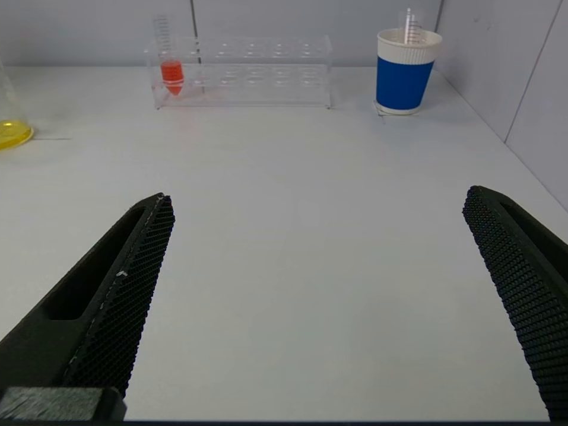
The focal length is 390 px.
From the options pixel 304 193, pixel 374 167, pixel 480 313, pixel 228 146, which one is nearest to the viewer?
pixel 480 313

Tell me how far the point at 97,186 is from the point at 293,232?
202mm

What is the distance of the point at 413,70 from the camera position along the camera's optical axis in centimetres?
45.6

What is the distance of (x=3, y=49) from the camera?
0.66 meters

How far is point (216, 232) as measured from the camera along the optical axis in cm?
32.2

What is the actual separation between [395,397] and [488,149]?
1.070ft

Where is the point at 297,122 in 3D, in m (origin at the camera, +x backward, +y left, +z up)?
(-0.485, -0.016, 0.113)

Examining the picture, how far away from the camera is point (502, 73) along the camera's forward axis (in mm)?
449

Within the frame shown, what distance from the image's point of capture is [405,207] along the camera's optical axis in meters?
0.35

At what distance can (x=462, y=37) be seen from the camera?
0.55m

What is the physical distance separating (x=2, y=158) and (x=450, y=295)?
1.521 ft

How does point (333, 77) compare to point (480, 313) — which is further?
point (333, 77)

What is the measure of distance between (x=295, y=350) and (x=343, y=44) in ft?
1.85

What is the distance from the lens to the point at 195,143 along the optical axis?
443 mm

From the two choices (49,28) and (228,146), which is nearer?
(228,146)

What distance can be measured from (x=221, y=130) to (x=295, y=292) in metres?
0.27

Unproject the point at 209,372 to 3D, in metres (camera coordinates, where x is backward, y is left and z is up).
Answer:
(-0.224, 0.044, -0.093)

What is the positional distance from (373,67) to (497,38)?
222mm

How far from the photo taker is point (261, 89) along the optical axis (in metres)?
0.53

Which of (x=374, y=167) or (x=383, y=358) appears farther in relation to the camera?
(x=374, y=167)

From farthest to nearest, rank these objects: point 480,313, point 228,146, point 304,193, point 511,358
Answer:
point 228,146 > point 304,193 > point 480,313 > point 511,358

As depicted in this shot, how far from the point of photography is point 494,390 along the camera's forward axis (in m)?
0.21

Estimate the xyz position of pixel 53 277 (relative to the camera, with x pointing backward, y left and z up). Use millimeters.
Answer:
(-283, 169, -47)
